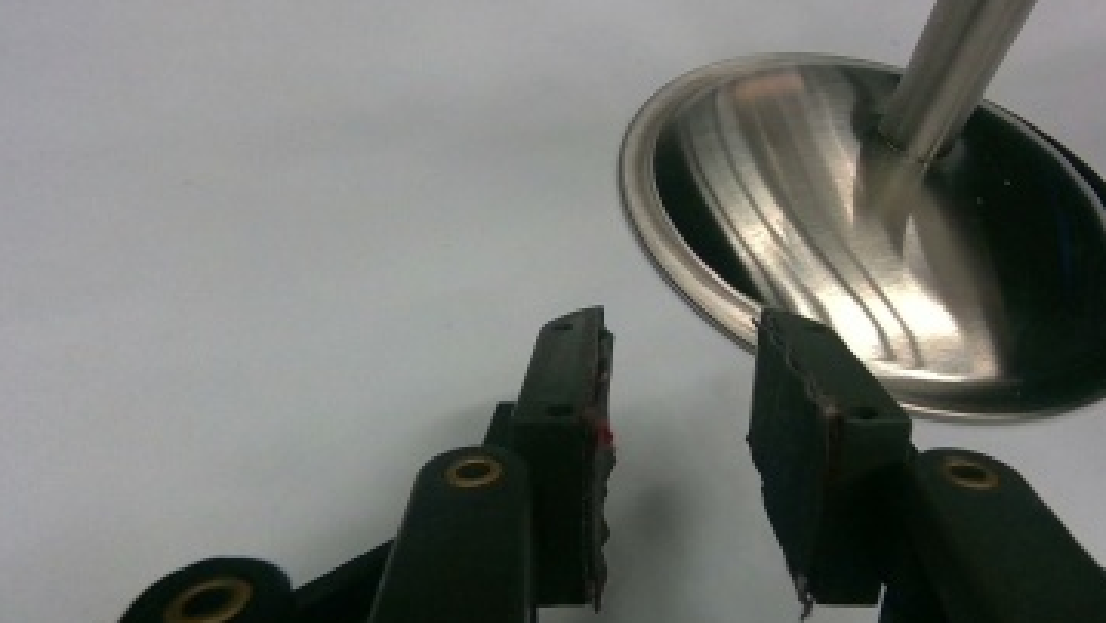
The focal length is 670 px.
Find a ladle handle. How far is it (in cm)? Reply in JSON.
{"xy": [981, 10], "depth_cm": 14.2}
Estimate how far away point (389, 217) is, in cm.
16.4
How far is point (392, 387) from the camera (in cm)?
13.4
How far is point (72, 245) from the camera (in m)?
0.15
